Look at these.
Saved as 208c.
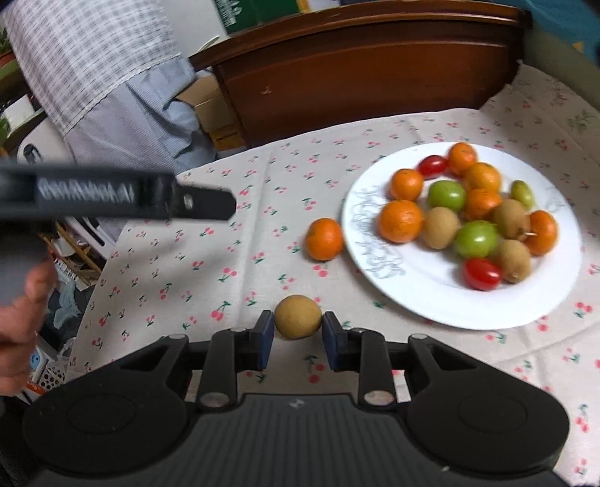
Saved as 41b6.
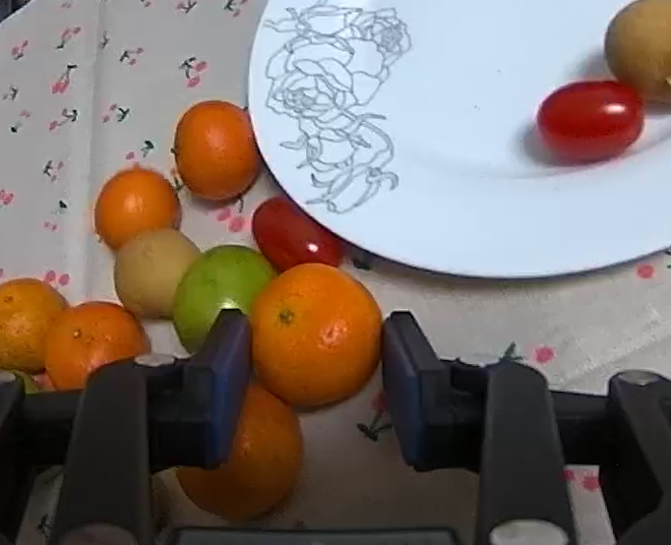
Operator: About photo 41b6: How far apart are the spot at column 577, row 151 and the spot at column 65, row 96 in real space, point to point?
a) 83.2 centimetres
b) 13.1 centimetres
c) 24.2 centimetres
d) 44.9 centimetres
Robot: c
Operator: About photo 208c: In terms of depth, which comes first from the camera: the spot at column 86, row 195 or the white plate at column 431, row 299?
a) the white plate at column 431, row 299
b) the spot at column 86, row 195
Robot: b
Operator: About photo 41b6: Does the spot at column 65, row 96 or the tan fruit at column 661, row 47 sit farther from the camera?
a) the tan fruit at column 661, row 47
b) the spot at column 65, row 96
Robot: b
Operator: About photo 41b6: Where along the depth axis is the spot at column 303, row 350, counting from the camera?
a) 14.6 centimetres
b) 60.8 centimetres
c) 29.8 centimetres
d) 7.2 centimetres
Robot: a
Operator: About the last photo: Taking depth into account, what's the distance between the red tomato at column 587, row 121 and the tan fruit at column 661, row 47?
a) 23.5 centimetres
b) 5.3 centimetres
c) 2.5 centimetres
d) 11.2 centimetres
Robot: c
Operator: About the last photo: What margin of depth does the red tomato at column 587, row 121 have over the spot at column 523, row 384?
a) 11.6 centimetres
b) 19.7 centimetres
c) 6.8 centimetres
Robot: c
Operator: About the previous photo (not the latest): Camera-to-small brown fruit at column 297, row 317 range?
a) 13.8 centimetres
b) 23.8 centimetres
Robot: a
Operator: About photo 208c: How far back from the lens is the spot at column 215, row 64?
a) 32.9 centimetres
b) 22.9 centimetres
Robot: a
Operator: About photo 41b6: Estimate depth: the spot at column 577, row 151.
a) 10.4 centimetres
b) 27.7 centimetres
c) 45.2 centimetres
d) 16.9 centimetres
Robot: d
